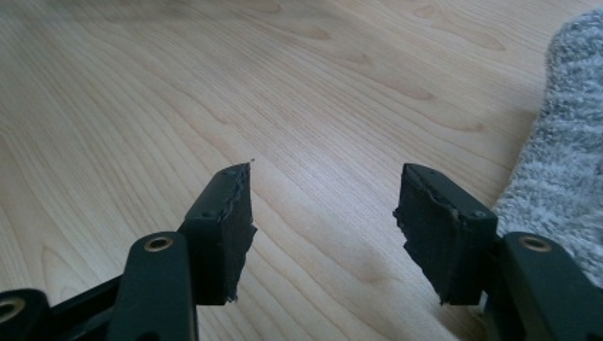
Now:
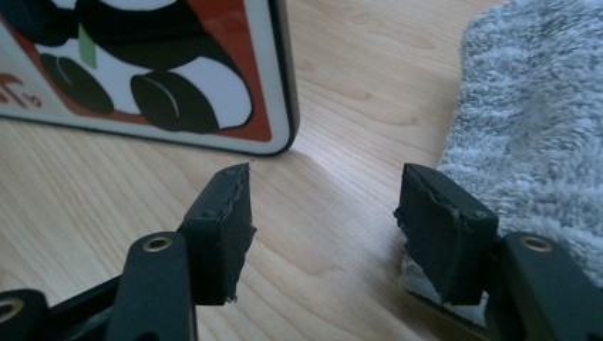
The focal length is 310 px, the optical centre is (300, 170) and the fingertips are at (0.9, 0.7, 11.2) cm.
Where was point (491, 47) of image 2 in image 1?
[592, 54]
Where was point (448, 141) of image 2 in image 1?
[525, 154]
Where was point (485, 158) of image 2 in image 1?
[574, 177]
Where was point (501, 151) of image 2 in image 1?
[591, 170]
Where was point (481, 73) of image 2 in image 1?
[576, 82]
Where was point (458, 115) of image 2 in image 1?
[541, 127]
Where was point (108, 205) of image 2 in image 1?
[151, 189]
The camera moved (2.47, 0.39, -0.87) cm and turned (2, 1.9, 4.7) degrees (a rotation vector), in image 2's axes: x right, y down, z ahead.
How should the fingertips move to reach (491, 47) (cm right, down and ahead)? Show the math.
Match in image 1: (592, 54)
Lens distortion: small
Corrected for the turn = (592, 54) rotated by (-2, -1.9, -4.7) degrees = (560, 47)
Parallax in x = 560 - 491 = 69 px
Pixels from centre = 560 - 300 = 260 px
Depth = (focal length * move right - pixels from centre * move ahead) / parallax = (310 * 2.47 - 260 * (-0.87)) / 69 = (765.7 - (-226.2)) / 69 = 991.9 / 69 = 14.4 cm
Right of the camera = (x - centre x) * depth / focal length = (491 - 300) * 14.4 / 310 = 8.9 cm
Down from the camera = (y - centre y) * depth / focal length = (47 - 170) * 14.4 / 310 = -5.7 cm
Offset = (right, down, depth) - fingertips = (8.9, -5.7, 14.4) - (0.9, 0.7, 11.2) = (8.0, -6.4, 3.2) cm
If I closed now, would that point be between the fingertips? no
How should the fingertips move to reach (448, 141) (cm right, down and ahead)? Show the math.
Match in image 1: (525, 154)
Lens distortion: small
Corrected for the turn = (525, 154) rotated by (-2, -1.9, -4.7) degrees = (508, 148)
Parallax in x = 508 - 448 = 60 px
Pixels from centre = 508 - 300 = 208 px
Depth = (focal length * move right - pixels from centre * move ahead) / parallax = (310 * 2.47 - 208 * (-0.87)) / 60 = (765.7 - (-180.96)) / 60 = 946.66 / 60 = 15.8 cm
Right of the camera = (x - centre x) * depth / focal length = (448 - 300) * 15.8 / 310 = 7.5 cm
Down from the camera = (y - centre y) * depth / focal length = (141 - 170) * 15.8 / 310 = -1.5 cm
Offset = (right, down, depth) - fingertips = (7.5, -1.5, 15.8) - (0.9, 0.7, 11.2) = (6.6, -2.2, 4.6) cm
If I closed now, would that point be between the fingertips? no
